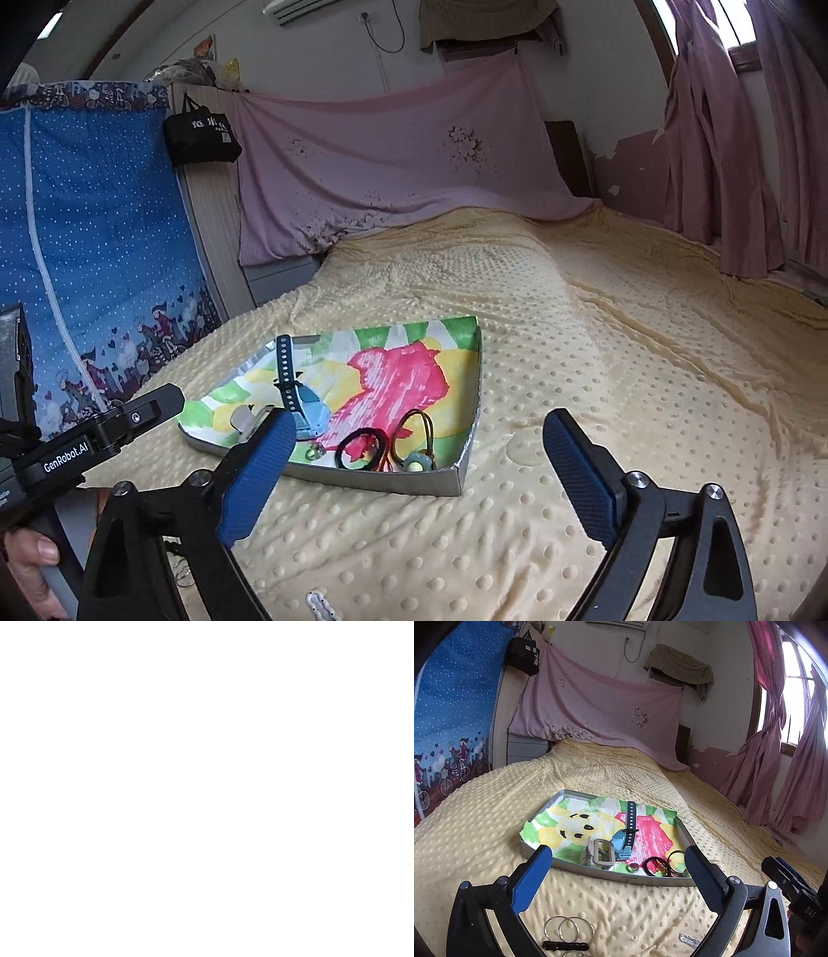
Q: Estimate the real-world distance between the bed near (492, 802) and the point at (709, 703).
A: 197.9cm
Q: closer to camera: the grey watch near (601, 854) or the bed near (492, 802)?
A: the grey watch
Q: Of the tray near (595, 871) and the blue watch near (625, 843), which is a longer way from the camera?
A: the blue watch
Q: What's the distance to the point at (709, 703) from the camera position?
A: 130.8cm
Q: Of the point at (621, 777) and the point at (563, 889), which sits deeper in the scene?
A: the point at (621, 777)
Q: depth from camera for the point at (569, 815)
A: 37.0cm
